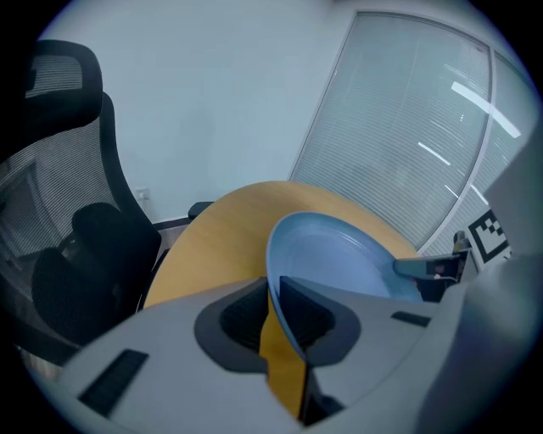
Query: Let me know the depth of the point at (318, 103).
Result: 73.2 cm.
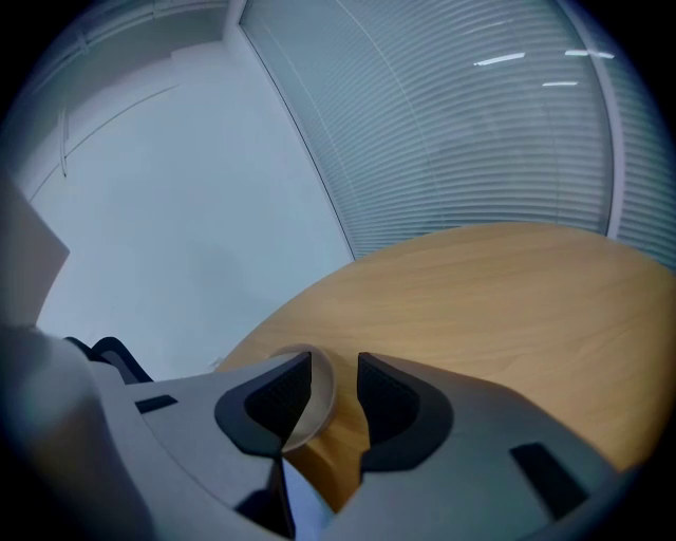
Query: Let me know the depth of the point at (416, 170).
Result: 44.0 cm.
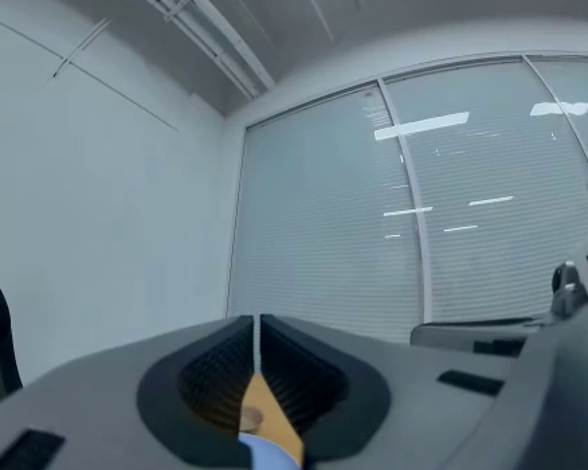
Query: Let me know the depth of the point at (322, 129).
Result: 117.7 cm.
